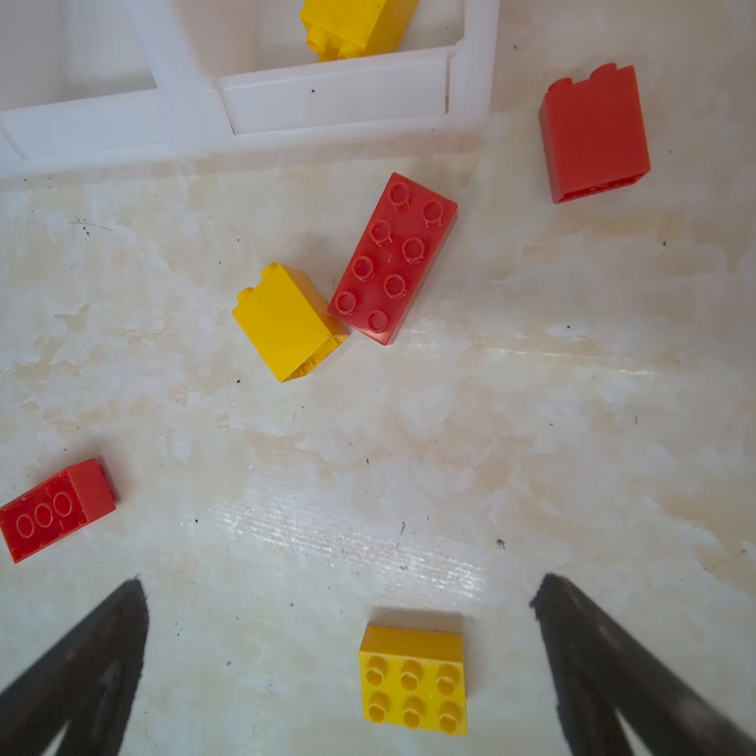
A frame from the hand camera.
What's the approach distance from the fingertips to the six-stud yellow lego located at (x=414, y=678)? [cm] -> 5
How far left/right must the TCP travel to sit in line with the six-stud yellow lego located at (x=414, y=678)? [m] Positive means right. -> 0.03
